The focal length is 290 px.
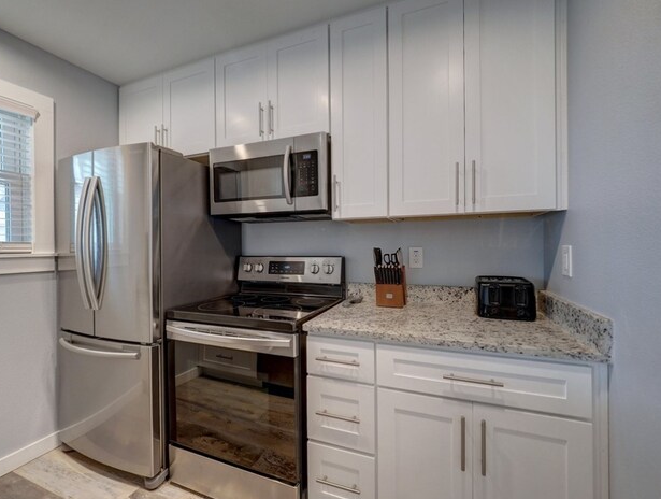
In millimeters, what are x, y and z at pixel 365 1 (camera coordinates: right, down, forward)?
(179, -1256, 1484)

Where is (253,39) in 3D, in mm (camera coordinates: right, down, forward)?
(-465, -1258, 1744)

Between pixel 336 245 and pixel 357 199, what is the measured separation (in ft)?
1.50

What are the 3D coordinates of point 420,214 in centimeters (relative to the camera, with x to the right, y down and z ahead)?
(45, -17, 145)

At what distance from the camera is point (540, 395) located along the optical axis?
0.99 metres

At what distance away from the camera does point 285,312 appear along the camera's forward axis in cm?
147

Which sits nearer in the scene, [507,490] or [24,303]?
[507,490]

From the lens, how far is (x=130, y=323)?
1478mm

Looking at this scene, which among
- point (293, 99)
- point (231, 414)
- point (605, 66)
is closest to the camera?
point (605, 66)

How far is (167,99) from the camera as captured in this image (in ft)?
6.54

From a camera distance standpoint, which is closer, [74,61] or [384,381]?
[384,381]

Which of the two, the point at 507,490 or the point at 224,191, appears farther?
the point at 224,191

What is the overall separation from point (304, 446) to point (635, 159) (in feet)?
5.13

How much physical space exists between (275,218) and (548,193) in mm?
1447

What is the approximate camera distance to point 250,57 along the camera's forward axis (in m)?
1.77

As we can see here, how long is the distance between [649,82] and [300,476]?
5.86 ft

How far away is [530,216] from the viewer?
1.56m

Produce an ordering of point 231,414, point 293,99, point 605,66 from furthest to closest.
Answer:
point 293,99 → point 231,414 → point 605,66

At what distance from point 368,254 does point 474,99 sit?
977 mm

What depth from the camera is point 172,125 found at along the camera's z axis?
196 centimetres

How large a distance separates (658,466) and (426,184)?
1.16m

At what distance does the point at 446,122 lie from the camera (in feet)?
4.55

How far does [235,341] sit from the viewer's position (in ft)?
4.36
